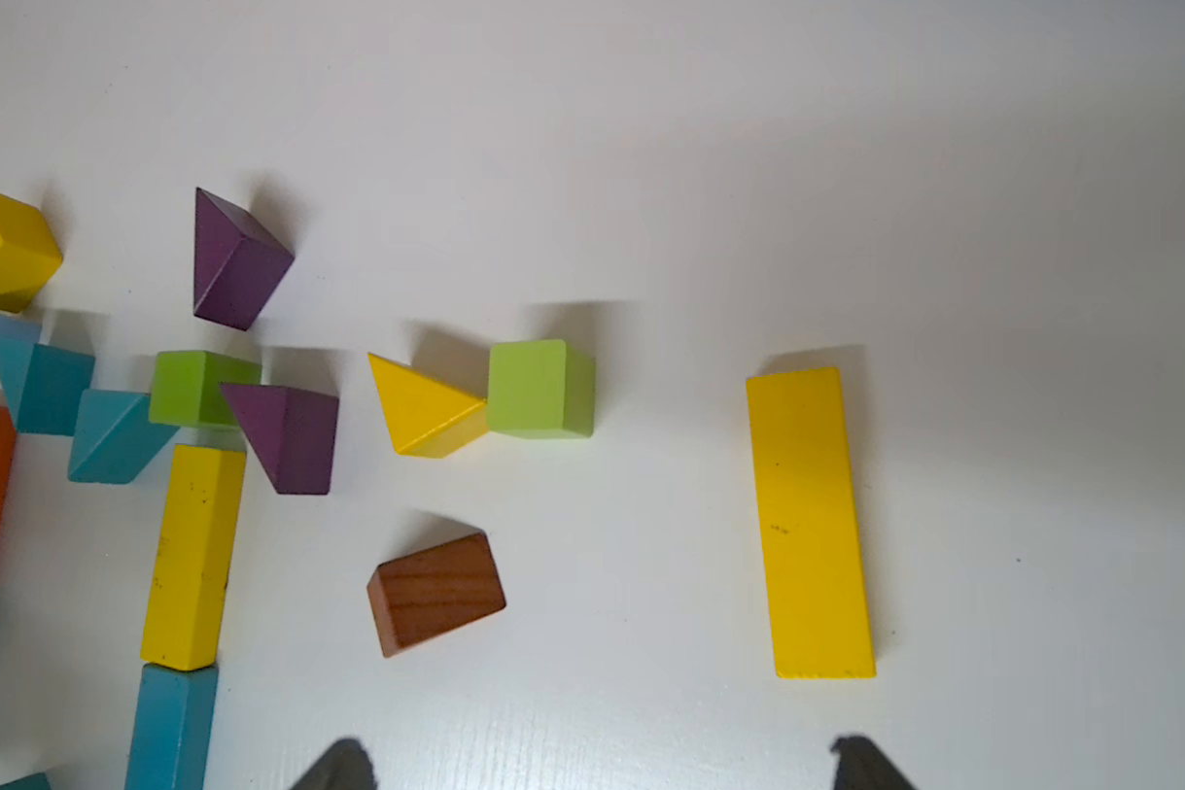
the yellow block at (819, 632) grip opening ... 1 inch
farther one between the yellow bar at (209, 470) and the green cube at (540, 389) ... the yellow bar
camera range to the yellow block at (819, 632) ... 8 inches
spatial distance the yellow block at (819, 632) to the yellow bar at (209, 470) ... 10 inches
